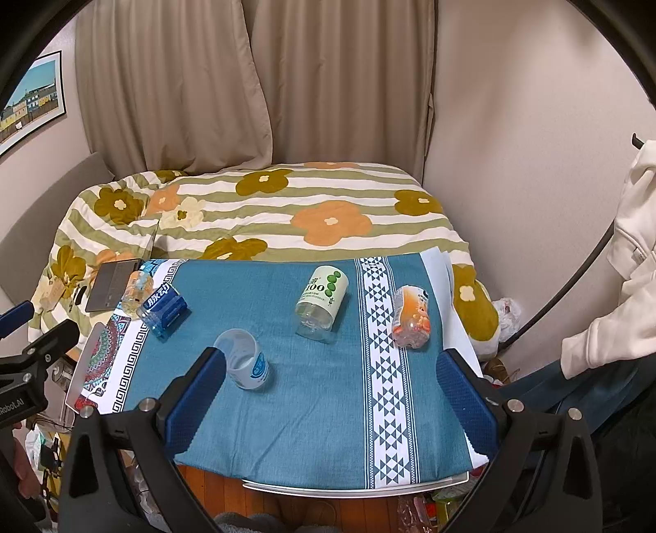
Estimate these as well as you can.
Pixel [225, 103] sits 103.8 cm from the camera.
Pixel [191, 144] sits 124.3 cm from the camera.
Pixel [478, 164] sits 84.7 cm from the camera.
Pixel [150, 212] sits 104.4 cm from the camera.
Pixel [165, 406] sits 6.3 cm from the camera.
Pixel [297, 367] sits 35.5 cm from the camera.
